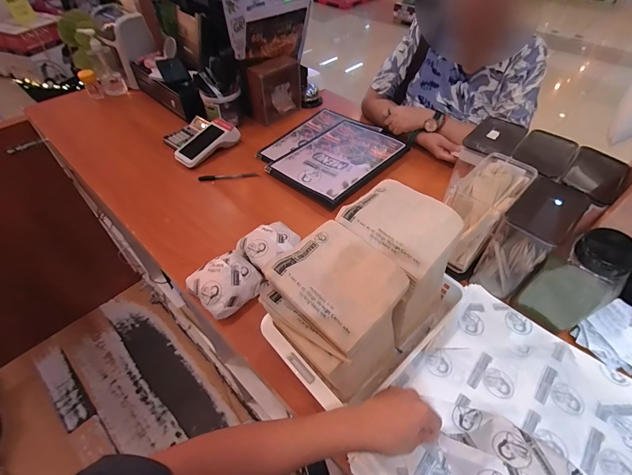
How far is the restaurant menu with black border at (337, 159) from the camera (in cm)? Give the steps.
Endpoints: (266, 169), (408, 148)
Actual size ≈ 37.4 cm
Apparent size = √((408 − 266)² + (169 − 148)²) = 144 px
Focal length ≈ 320 px
Depth = focal length × actual size ÷ apparent size = 320 × 37.4 ÷ 144 = 83.1 cm
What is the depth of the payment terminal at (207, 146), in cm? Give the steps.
Endpoints: (183, 165), (233, 125)
Actual size ≈ 17.0 cm
Apparent size = √((233 − 183)² + (165 − 125)²) = 64 px
Depth = focal length × actual size ÷ apparent size = 320 × 17.0 ÷ 64 = 85.0 cm
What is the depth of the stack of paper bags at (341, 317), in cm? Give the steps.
Endpoints: (269, 263), (377, 387)
Actual size ≈ 23.4 cm
Apparent size = √((377 − 269)² + (387 − 263)²) = 164 px
Depth = focal length × actual size ÷ apparent size = 320 × 23.4 ÷ 164 = 45.7 cm
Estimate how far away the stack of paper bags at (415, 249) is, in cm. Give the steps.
Endpoints: (374, 186), (433, 309)
Actual size ≈ 21.8 cm
Apparent size = √((433 − 374)² + (309 − 186)²) = 136 px
Depth = focal length × actual size ÷ apparent size = 320 × 21.8 ÷ 136 = 51.3 cm
